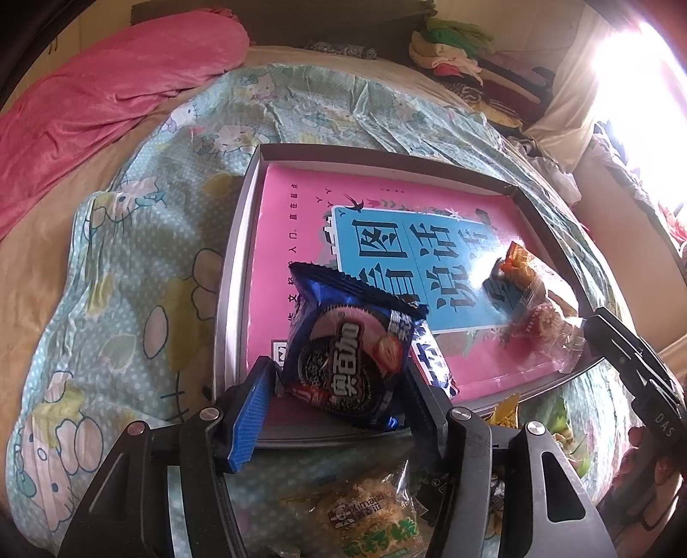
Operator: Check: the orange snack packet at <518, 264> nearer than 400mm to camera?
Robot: yes
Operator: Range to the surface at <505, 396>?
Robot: 5.6in
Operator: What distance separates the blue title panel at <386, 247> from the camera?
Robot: 7.7in
